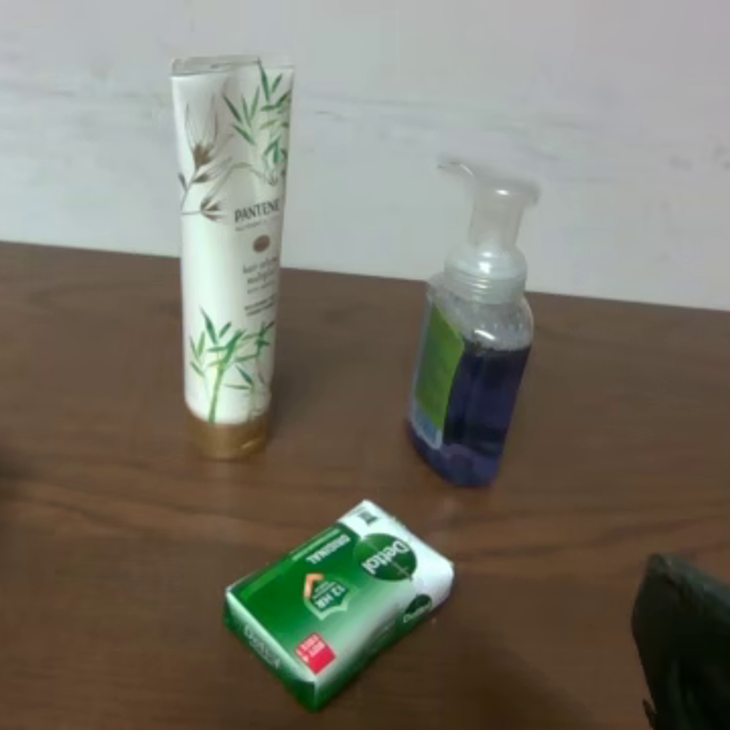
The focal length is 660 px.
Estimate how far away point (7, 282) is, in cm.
55.2
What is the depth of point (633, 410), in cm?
45.7
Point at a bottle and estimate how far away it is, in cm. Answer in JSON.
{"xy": [471, 347], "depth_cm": 33.1}
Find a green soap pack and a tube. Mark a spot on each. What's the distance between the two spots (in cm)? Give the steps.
Green soap pack: pixel (339, 597), depth ≈ 26.5 cm
Tube: pixel (228, 242), depth ≈ 31.3 cm
Offset across the image ≈ 16.0 cm
Depth offset = 31.3 - 26.5 = 4.8 cm
Straight-line distance = √(offset across the image² + depth offset²) = √(16.0² + 4.8²) = 16.7 cm
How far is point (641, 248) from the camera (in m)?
0.590
